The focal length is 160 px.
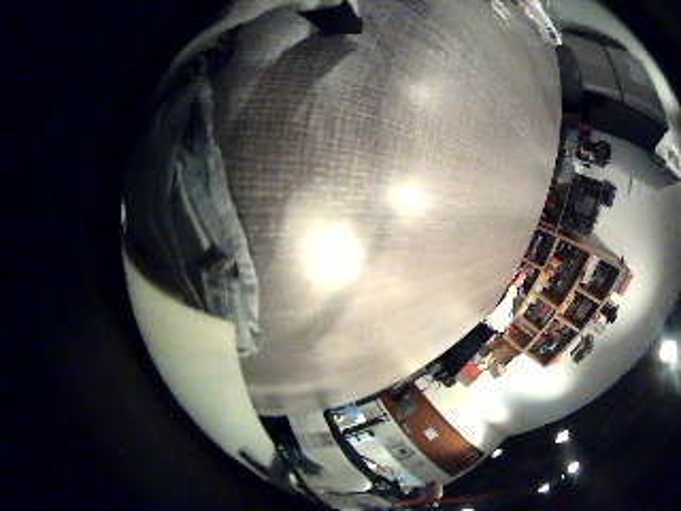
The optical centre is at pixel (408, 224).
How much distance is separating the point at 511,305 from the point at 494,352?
125.4cm

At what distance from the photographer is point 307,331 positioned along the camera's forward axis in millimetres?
78

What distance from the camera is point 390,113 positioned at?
0.201ft

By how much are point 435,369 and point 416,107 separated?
3008 millimetres

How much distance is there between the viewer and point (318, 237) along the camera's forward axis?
0.065 metres

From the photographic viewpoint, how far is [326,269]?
0.072m

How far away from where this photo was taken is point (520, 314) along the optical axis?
1.478 meters

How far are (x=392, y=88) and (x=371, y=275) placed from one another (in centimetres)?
9.7

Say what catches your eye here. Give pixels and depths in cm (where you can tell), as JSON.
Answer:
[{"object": "cloth", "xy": [203, 213]}, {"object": "table", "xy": [384, 192], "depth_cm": 7.5}]

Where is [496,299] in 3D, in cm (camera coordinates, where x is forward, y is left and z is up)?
(33.6, -21.5, -18.0)

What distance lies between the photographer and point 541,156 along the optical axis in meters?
0.189

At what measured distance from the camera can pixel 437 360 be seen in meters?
2.076

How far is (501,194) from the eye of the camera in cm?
14.3

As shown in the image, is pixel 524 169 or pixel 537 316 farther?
pixel 537 316

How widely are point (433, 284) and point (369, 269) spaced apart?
0.067 metres

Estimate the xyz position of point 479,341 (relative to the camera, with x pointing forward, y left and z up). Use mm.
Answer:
(1846, -1024, -1672)

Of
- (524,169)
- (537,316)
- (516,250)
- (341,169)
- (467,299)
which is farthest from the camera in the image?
(537,316)

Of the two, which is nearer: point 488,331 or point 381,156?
point 381,156
